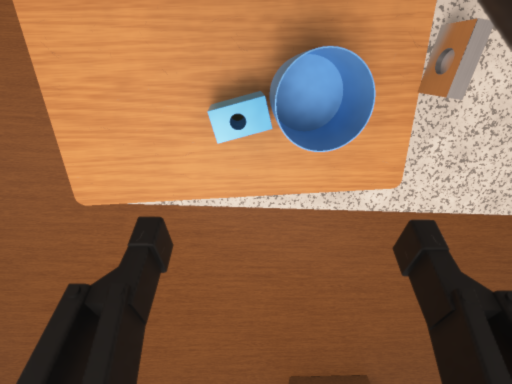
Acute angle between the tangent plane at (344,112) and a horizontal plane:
86°
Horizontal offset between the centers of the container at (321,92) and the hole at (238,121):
11.5 centimeters
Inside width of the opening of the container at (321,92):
12.6 centimeters
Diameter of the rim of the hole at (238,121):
2.3 centimeters
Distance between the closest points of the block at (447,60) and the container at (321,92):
12.0 centimeters
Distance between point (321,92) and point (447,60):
18.5 centimeters
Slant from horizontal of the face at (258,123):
0°
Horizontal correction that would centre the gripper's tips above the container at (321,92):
9.8 centimeters
